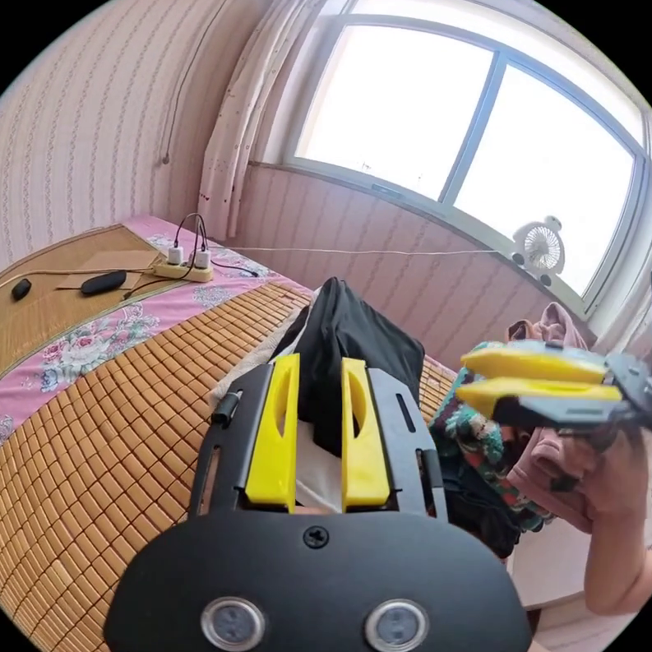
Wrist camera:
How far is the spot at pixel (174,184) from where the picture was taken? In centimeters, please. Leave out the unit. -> 120.4
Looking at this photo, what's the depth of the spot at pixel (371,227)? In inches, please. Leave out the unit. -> 44.4
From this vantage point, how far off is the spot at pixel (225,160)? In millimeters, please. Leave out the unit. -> 1138
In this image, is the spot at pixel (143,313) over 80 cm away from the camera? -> No
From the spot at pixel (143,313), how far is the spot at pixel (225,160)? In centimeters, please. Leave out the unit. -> 119.2
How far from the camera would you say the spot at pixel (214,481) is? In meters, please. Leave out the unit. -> 0.056
